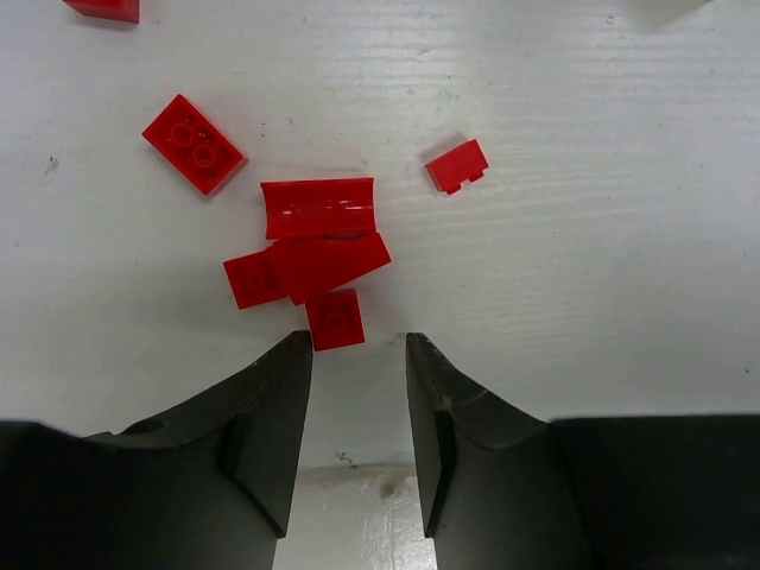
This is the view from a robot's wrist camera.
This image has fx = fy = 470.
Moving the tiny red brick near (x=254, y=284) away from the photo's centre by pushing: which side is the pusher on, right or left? right
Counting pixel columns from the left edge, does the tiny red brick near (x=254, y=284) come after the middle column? no
